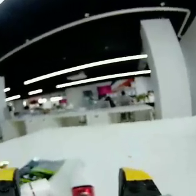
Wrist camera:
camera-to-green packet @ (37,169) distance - 295 millimeters.
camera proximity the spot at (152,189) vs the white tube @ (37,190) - The spot at (152,189).
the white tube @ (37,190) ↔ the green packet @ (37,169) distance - 153 millimeters.
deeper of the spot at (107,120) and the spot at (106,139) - The spot at (107,120).
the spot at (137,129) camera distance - 711 millimeters.
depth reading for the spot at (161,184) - 194 millimeters.
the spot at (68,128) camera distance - 998 millimeters.
